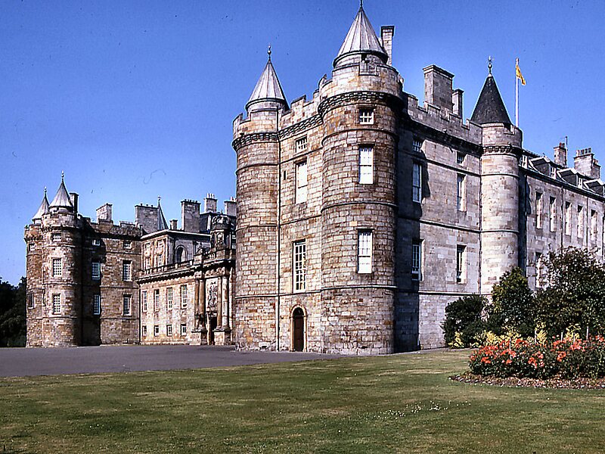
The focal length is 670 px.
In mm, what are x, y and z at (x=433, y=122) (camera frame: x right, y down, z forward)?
(6733, -5336, 34406)

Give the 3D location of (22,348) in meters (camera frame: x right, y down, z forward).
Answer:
(-22.78, 9.87, 54.50)

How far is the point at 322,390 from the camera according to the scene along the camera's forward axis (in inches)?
587

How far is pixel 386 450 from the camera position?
27.8 ft

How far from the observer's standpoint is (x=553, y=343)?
53.7 feet

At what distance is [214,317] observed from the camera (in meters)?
49.0

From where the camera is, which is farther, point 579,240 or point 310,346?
point 579,240

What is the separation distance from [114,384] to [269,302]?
1889cm

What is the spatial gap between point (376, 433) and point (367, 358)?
16.6 m

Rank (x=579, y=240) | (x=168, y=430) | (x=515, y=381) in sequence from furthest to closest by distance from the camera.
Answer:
(x=579, y=240) > (x=515, y=381) > (x=168, y=430)

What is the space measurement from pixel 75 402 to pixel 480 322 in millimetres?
23430

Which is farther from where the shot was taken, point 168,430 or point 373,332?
point 373,332

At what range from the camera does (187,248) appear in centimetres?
6159

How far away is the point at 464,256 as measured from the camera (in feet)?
117

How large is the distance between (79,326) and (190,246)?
12.1m

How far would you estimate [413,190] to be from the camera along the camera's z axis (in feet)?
108

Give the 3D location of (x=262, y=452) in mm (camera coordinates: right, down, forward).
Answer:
(-512, 2854, 8477)

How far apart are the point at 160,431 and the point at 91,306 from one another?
178 feet

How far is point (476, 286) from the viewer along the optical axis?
36.3 m

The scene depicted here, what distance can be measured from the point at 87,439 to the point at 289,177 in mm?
26750

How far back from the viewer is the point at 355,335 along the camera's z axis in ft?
94.5

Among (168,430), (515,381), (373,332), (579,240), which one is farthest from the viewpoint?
(579,240)

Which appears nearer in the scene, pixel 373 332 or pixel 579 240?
pixel 373 332
